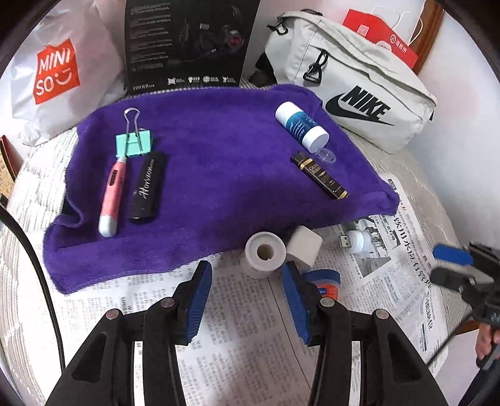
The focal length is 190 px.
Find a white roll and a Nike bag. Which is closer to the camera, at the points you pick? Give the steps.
White roll: pixel (264, 254), depth ≈ 13.8 cm
Nike bag: pixel (368, 91), depth ≈ 22.6 cm
Compare the depths: 13.8 < 22.6
Answer: white roll
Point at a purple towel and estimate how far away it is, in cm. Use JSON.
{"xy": [233, 184], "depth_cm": 18.4}
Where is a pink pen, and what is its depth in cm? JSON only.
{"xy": [108, 220], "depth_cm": 12.7}
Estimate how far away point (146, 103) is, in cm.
19.3
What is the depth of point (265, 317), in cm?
13.5
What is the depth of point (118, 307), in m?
0.11
